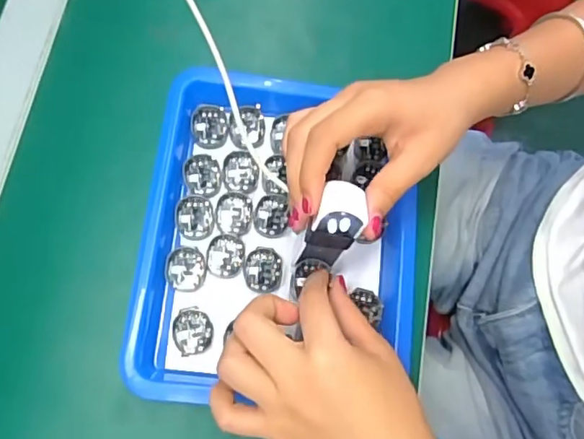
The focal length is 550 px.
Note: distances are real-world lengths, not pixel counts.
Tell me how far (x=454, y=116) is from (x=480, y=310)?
0.237 meters

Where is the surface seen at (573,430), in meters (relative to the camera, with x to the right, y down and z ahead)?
(0.213, 0.160, 0.413)

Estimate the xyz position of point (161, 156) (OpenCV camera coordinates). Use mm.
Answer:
(-90, -43, 376)

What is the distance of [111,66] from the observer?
40.7 centimetres

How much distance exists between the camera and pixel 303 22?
436mm

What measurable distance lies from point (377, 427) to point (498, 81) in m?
0.214

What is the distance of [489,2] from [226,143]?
26.05 inches

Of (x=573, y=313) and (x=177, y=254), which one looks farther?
(x=573, y=313)

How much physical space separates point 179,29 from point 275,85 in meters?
0.092

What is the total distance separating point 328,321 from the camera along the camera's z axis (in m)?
0.297

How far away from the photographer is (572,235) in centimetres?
40.9

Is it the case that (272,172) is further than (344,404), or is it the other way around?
(272,172)

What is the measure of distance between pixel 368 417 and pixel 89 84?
0.302 metres

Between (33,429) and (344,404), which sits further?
(33,429)

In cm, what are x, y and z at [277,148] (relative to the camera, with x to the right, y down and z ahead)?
(-1.0, -5.0, 38.6)

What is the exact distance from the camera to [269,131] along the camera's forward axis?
387mm

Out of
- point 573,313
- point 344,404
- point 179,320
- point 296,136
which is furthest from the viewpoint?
point 573,313

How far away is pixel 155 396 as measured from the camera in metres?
0.318

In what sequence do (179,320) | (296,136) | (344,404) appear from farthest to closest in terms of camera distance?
(179,320), (296,136), (344,404)

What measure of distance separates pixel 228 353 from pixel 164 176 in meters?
0.144

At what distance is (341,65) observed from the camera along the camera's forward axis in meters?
0.444

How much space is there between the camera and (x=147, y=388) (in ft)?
1.045

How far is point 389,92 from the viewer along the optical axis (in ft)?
0.989
